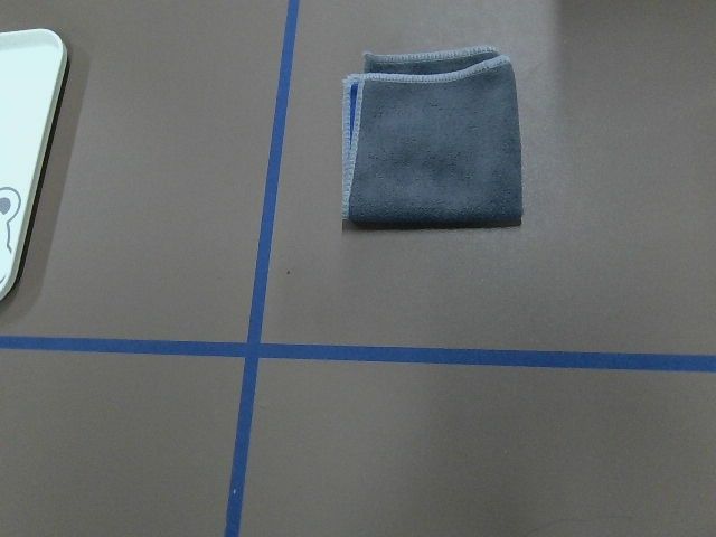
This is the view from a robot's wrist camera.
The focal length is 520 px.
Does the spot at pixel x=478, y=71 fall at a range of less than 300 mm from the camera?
no
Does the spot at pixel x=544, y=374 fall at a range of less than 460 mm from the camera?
yes
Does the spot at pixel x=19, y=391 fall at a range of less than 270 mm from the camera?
no
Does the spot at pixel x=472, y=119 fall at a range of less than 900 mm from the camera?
yes
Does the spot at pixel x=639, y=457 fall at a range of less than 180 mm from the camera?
no
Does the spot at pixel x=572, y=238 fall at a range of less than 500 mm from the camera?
yes
